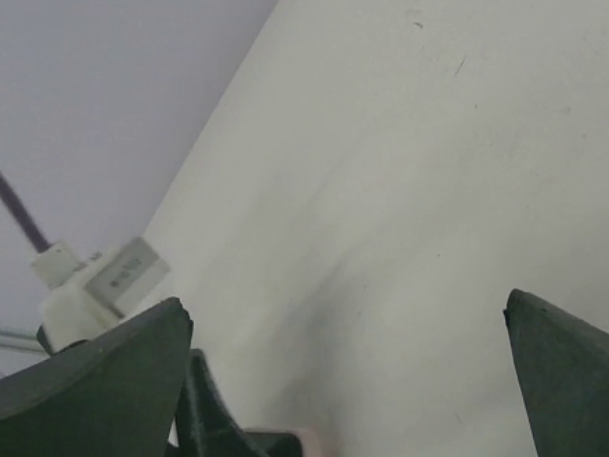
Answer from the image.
In the comparison between the spot at pixel (486, 384) and the spot at pixel (314, 220), the closer to the camera is the spot at pixel (486, 384).
In the comparison between the spot at pixel (361, 54) and the spot at pixel (211, 104), the closer to the camera is the spot at pixel (361, 54).
In the comparison between the spot at pixel (368, 197) and the spot at pixel (96, 303), the closer to the camera is the spot at pixel (96, 303).
From the lens, the spot at pixel (568, 295) is about twenty-one centimetres away.
As the crow flies, the spot at pixel (368, 197) to the spot at pixel (568, 295) is seventeen centimetres.
Taking depth into account, the spot at pixel (486, 384) and the spot at pixel (314, 220) are twenty-one centimetres apart.
From the spot at pixel (96, 303) to the spot at pixel (211, 104) it is fifty-three centimetres.
